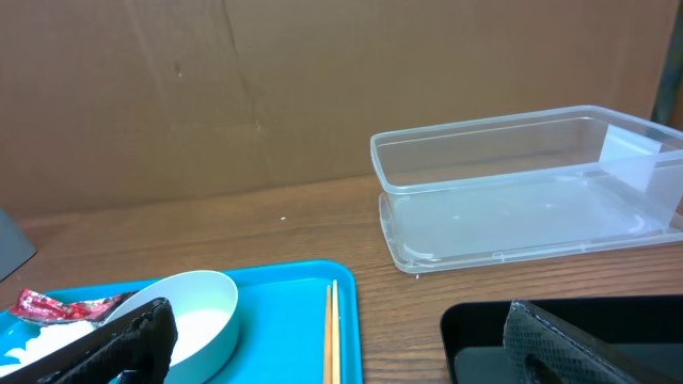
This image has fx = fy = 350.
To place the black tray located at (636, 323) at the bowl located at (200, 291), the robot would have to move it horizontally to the left in the image.
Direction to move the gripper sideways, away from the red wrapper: right.
